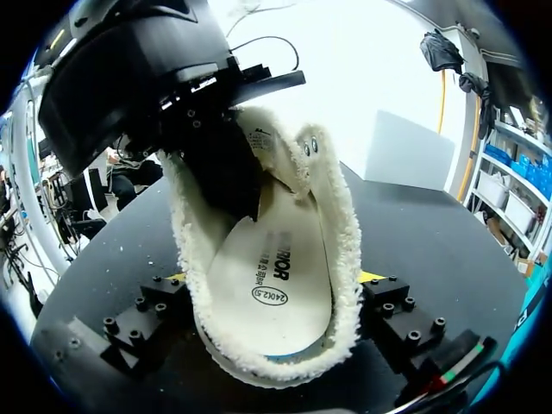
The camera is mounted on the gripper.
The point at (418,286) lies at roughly 4.2 in from the camera.
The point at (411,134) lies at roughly 10.7 in from the camera.
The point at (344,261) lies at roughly 2.9 in from the camera.
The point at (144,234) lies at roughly 5.7 in from the camera.
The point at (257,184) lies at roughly 5.1 in from the camera.
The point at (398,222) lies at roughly 7.7 in from the camera.
